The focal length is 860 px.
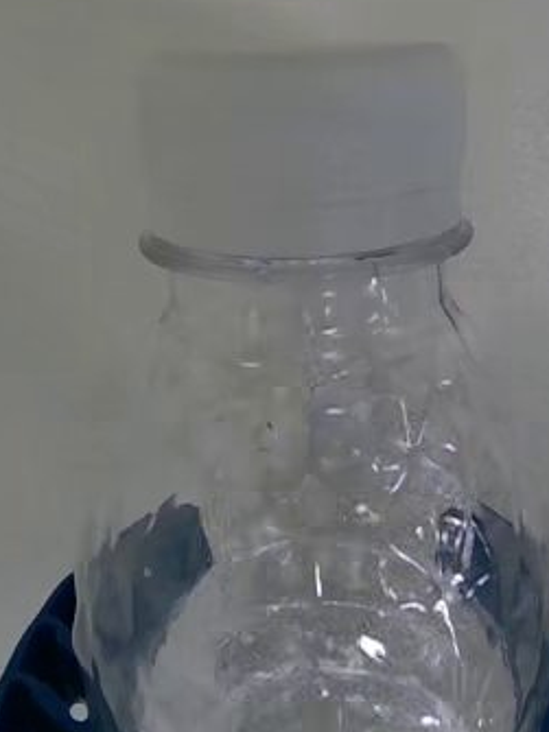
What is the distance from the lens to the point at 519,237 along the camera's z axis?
0.141 metres

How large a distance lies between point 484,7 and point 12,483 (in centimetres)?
11.9

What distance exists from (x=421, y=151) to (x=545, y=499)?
0.064 meters

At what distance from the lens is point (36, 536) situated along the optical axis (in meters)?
0.166

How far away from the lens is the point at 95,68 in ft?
0.476

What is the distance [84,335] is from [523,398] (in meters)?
0.078

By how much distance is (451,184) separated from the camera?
0.465 feet

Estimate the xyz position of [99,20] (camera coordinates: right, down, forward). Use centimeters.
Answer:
(-3.0, -5.9, 14.3)

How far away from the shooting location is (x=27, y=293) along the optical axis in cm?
15.6

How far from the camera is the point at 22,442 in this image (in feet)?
0.532

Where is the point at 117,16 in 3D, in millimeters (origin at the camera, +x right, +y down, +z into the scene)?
(-27, -59, 143)

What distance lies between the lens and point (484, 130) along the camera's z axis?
138mm

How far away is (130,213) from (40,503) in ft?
0.185

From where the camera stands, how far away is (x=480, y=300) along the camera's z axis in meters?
0.145

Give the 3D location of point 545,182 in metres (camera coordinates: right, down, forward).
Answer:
(0.045, -0.031, 0.138)

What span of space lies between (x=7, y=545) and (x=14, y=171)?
0.069 metres

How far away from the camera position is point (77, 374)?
0.158m
